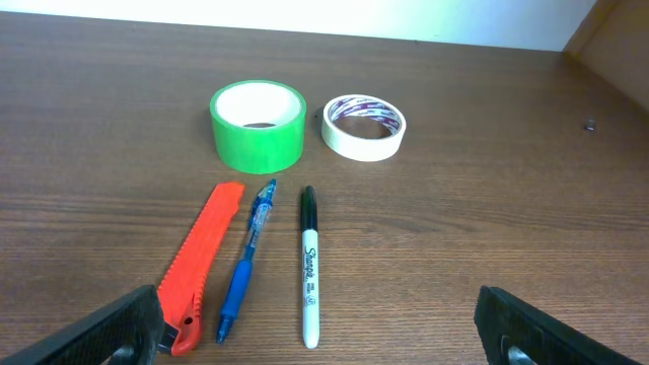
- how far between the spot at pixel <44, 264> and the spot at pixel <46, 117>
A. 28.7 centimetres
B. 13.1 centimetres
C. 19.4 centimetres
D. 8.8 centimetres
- C. 19.4 centimetres
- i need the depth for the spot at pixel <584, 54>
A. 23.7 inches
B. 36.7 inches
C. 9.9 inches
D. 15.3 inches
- A. 23.7 inches
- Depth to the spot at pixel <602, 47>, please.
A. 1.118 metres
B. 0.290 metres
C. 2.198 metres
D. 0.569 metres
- D. 0.569 metres
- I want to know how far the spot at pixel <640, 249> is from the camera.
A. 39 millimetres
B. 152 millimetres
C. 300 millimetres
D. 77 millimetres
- C. 300 millimetres
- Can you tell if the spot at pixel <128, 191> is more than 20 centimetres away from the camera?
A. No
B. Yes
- B. Yes
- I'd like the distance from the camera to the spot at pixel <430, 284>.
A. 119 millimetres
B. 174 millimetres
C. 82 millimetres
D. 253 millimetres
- D. 253 millimetres
